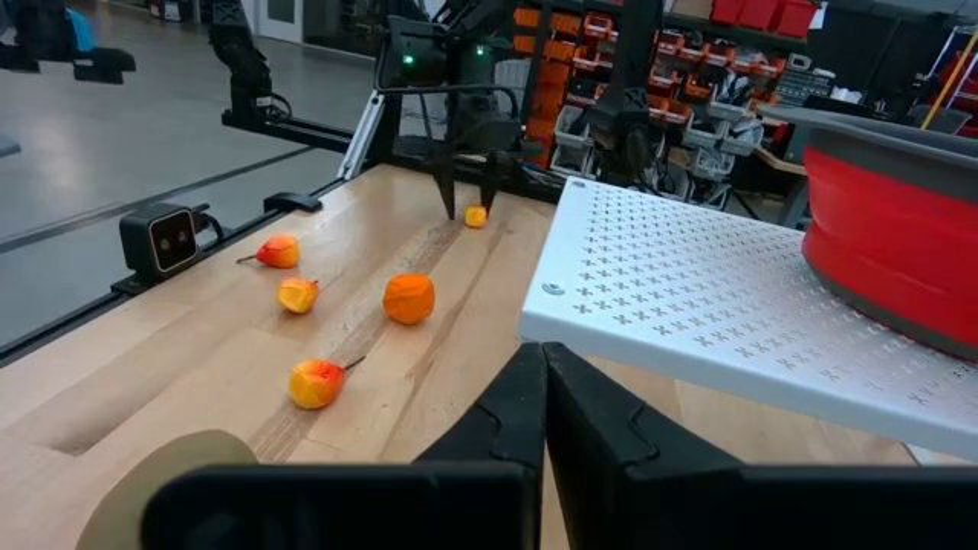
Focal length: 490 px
How far do I need to slide sideways to line up with the small orange fruit at 408,295? (in mm)
Left: 77 millimetres
Quick one: depth of the small orange fruit at 408,295? (in mm)
391 millimetres
